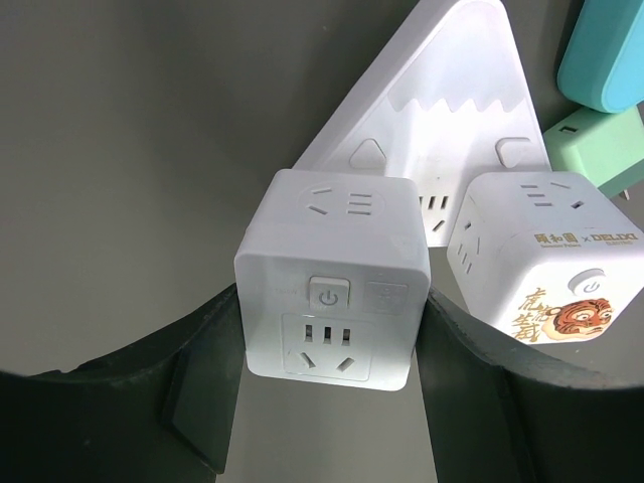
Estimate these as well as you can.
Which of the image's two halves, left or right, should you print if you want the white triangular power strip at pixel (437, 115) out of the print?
Left.
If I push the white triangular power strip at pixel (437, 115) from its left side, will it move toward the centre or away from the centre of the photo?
Away from the centre.
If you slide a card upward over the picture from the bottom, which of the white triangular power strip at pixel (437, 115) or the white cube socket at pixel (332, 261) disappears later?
The white triangular power strip.
